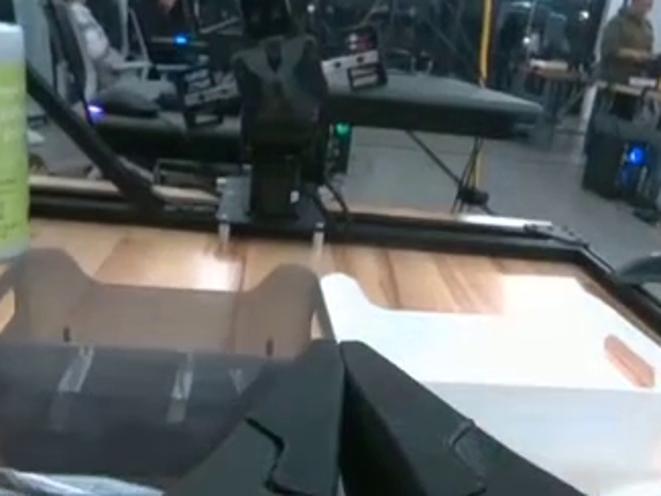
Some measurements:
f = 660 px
Operator: how far away is the spot at (19, 450) from the camera in this shot
(in centimeters)
Robot: around 33.4 cm
Operator: How much distance separates the camera from the spot at (588, 13) (centimeters)?
Robot: around 510.8 cm
Operator: Distance from camera: which is greater, the spot at (436, 419) or the spot at (257, 316)?
Robot: the spot at (257, 316)
Operator: For this photo, is the spot at (635, 364) or the spot at (509, 295) closer to the camera?
Robot: the spot at (635, 364)
